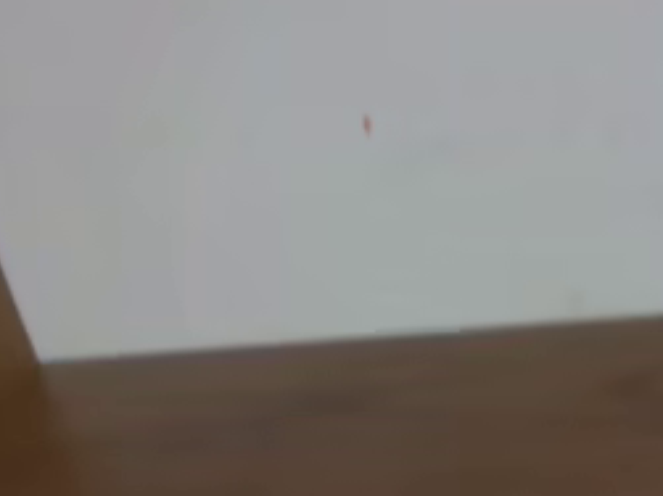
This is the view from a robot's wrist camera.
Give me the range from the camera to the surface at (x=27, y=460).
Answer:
about 63.7 cm
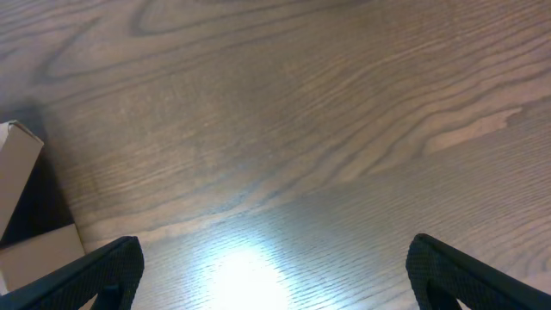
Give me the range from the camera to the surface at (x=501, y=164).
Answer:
about 32.6 cm
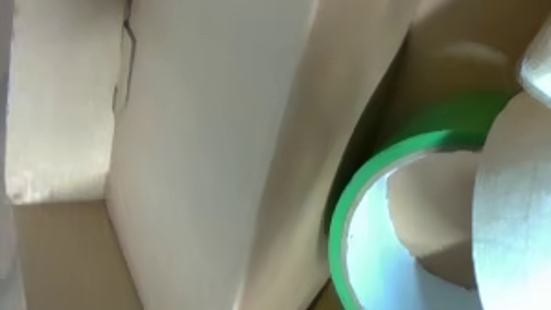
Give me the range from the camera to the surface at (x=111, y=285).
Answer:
about 24.1 cm
